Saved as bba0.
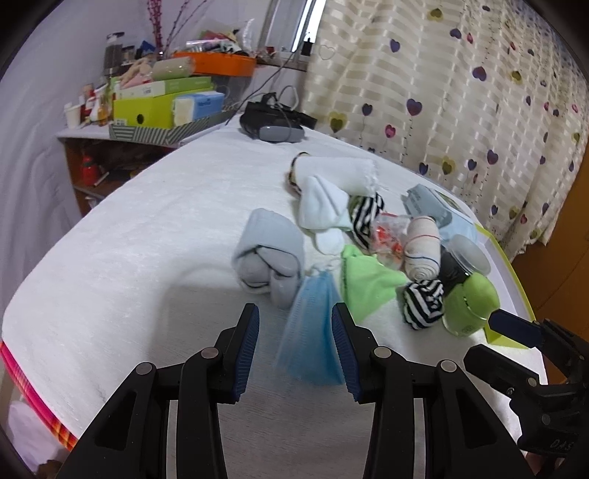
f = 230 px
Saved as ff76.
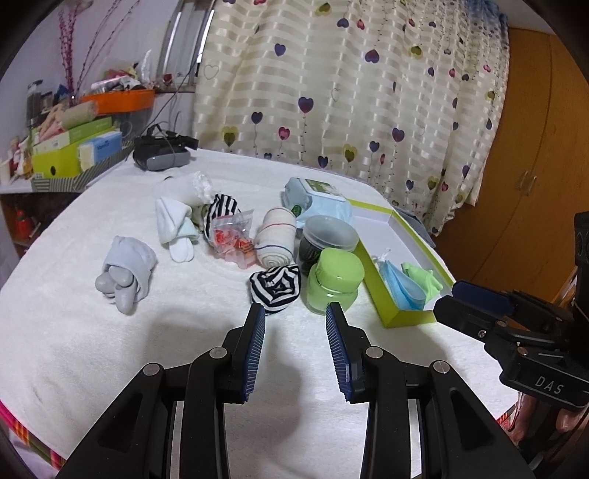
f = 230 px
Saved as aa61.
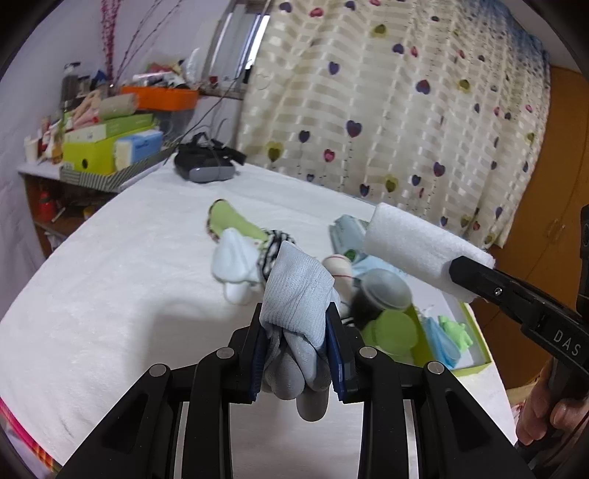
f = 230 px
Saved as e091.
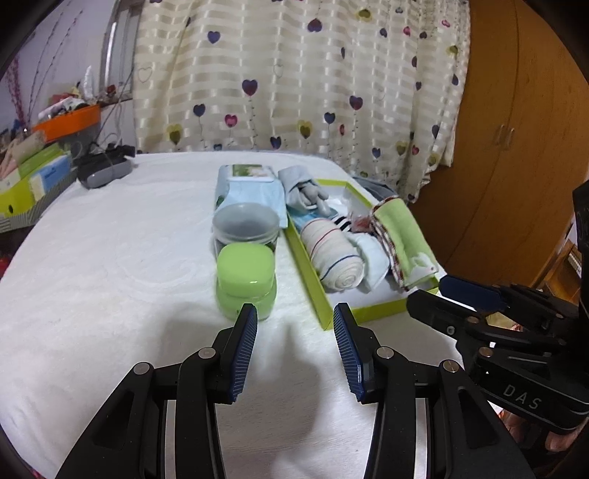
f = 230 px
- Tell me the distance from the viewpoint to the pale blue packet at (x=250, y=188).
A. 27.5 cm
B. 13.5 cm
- A.
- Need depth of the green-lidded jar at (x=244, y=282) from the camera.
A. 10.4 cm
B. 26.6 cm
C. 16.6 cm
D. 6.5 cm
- C.
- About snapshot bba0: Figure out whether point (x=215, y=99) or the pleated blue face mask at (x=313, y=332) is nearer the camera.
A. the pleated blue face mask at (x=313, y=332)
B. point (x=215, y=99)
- A.
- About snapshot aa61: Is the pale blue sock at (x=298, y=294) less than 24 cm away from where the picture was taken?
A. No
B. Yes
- B.
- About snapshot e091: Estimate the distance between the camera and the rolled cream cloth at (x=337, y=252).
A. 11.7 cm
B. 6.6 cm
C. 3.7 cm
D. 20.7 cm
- D.
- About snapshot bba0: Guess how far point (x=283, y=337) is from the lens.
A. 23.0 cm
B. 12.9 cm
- B.
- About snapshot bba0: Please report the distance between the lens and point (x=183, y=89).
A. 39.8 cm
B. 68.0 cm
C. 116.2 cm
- A.
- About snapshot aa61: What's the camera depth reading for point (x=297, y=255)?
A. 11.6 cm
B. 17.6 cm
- A.
